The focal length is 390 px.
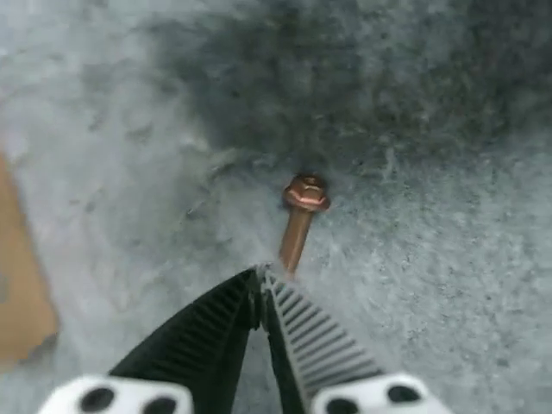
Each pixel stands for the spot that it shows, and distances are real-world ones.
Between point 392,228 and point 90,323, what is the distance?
0.624 feet

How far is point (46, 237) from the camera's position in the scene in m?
0.221

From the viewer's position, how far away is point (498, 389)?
0.185m

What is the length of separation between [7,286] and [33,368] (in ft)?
0.366

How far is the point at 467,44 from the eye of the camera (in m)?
0.142

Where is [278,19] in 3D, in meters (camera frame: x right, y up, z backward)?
(0.001, 0.075, -0.157)

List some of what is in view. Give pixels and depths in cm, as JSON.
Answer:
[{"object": "copper bolt", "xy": [299, 226], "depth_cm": 17.6}]

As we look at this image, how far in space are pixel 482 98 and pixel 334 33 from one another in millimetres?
62

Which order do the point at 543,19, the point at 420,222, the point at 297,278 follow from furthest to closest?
the point at 297,278, the point at 420,222, the point at 543,19

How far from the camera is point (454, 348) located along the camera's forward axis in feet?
0.601

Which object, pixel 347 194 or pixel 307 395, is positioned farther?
pixel 347 194

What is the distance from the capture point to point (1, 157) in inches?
7.80

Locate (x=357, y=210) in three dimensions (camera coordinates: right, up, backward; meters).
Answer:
(0.036, -0.002, -0.173)

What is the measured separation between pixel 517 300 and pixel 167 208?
6.59 inches

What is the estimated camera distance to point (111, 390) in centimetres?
7.3

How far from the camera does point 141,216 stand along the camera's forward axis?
0.205 m

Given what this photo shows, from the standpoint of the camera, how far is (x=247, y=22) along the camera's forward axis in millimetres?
160
